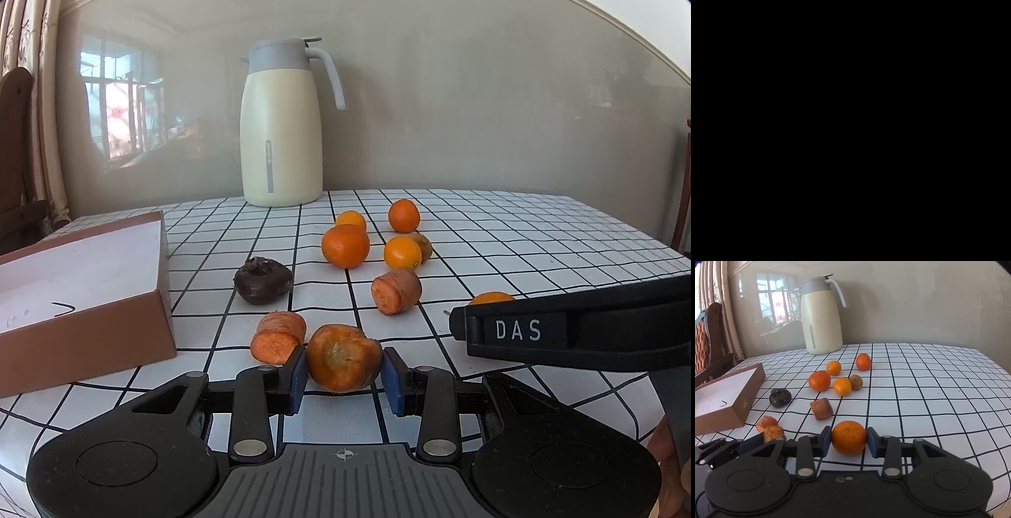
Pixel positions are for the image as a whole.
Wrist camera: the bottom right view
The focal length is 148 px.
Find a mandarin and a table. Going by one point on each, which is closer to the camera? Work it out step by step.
Mandarin: pixel (849, 437), depth ~ 12.4 cm
Table: pixel (932, 399), depth ~ 21.8 cm
Compare the depths: 12.4 < 21.8
Closer to the camera: mandarin
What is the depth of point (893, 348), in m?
0.447
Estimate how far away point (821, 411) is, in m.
0.195
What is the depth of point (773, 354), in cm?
58.3
